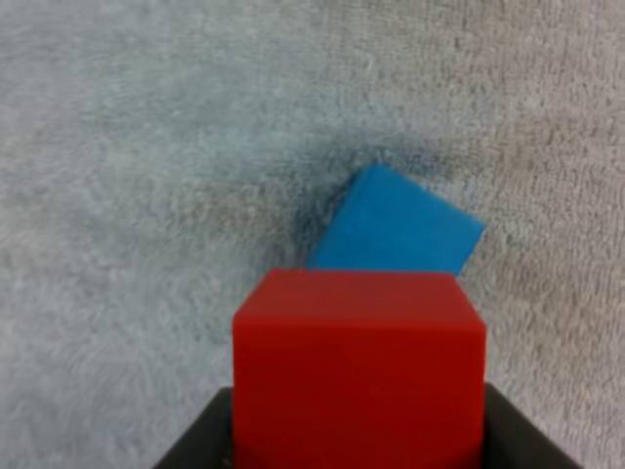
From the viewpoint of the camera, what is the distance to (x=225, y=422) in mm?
91

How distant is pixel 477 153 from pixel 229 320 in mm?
111

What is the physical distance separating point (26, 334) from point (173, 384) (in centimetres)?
5.6

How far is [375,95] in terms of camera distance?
0.214m

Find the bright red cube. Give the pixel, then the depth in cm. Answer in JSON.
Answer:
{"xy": [358, 362], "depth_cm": 8.8}

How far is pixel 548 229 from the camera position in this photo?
0.746 ft

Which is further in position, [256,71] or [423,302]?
[256,71]

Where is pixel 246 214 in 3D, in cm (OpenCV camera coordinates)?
(-2.7, -1.1, 21.8)

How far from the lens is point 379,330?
88mm

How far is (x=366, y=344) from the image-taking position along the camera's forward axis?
88 millimetres

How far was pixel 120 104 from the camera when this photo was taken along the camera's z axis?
0.684ft

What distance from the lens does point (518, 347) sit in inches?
9.21

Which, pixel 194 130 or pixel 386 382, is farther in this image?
pixel 194 130

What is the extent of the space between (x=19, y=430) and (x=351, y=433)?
0.183 metres

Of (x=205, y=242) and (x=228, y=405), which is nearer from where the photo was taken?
(x=228, y=405)

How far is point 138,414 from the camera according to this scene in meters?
0.226

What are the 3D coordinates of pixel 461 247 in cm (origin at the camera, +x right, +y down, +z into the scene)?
(4.4, 0.1, 18.5)

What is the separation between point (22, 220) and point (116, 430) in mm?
85
